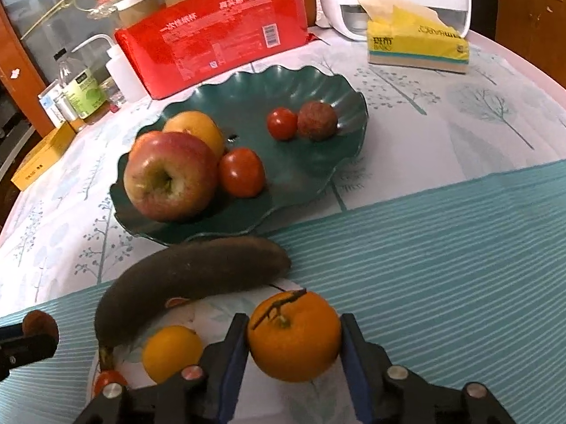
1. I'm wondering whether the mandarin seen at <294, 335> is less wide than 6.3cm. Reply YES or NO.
YES
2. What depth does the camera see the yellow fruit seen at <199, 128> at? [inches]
About 7.4in
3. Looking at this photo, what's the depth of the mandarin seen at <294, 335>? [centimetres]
About 9.9cm
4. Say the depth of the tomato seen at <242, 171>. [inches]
About 6.9in
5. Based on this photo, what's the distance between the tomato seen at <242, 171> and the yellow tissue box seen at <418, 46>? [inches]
About 11.1in
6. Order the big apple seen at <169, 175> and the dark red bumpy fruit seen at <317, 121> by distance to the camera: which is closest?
The big apple
